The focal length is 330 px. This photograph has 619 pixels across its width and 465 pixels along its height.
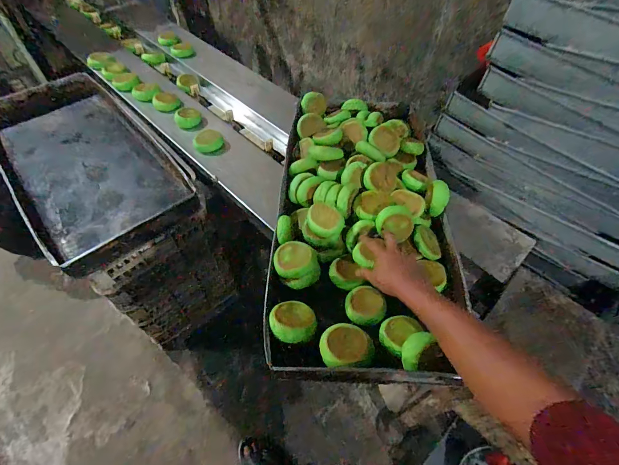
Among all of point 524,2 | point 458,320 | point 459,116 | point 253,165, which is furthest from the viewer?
point 253,165

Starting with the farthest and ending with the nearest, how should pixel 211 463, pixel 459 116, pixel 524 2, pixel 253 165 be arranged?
pixel 211 463 > pixel 253 165 > pixel 459 116 > pixel 524 2

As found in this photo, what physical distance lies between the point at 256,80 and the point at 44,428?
166.4 cm

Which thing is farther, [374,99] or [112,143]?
[374,99]

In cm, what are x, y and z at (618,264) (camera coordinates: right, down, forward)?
(69.2, 7.2, 73.2)

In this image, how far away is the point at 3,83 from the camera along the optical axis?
1740 mm

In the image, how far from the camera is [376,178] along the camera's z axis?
29.99 inches

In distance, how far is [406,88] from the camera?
1.475 metres

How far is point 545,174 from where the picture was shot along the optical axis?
29.46 inches

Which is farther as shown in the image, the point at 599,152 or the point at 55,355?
the point at 55,355

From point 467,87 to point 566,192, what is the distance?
0.326 m

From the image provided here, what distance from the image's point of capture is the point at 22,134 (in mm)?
1100

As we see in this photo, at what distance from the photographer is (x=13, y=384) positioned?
1406 millimetres

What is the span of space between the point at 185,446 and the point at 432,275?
122.1 cm

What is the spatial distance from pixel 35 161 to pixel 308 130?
0.848 meters

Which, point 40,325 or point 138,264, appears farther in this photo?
point 40,325

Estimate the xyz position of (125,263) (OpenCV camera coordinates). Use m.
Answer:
(-0.553, 0.093, 0.984)

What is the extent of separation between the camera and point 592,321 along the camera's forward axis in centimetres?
66.0

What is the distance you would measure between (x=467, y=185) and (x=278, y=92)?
3.053 ft

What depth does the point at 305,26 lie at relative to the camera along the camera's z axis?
172.6 cm

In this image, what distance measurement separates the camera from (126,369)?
1425 millimetres

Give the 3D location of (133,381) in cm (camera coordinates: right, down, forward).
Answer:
(-75.1, 63.6, 139.4)

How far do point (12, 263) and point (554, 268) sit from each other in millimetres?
2329
